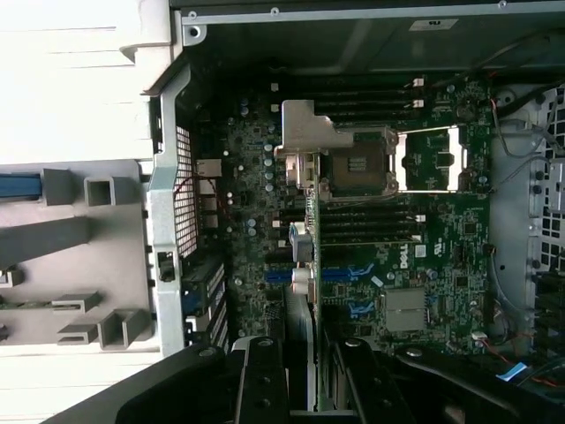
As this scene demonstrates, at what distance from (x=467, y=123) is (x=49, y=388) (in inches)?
22.15

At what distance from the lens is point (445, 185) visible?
0.366 meters

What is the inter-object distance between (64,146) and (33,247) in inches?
5.48

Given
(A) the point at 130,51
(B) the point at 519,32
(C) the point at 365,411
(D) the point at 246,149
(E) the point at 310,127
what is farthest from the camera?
(D) the point at 246,149

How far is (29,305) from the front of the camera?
0.381 m

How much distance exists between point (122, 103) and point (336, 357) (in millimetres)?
371

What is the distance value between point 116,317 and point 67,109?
0.235 metres

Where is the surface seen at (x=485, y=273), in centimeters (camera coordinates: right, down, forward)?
(22.2, 6.2, 37.6)

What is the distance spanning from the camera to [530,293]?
1.289ft

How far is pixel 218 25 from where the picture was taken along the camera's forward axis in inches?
8.32

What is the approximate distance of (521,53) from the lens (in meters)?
0.300

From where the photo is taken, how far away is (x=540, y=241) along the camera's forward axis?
0.380 m

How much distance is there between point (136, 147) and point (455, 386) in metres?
0.378

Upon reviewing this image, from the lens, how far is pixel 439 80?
1.133 ft

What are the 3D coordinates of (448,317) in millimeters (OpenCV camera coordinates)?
(185, 111, 381)

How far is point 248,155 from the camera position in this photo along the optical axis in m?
0.363

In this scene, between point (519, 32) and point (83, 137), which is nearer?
point (519, 32)

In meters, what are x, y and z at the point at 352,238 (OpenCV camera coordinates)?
(0.075, 0.023, 0.368)

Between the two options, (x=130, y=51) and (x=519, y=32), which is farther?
(x=519, y=32)

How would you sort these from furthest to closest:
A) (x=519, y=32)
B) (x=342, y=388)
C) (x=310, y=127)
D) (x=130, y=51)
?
(x=519, y=32), (x=130, y=51), (x=310, y=127), (x=342, y=388)

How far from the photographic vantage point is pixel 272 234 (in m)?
0.364

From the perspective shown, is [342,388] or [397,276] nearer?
[342,388]

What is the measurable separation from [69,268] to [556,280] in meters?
0.494
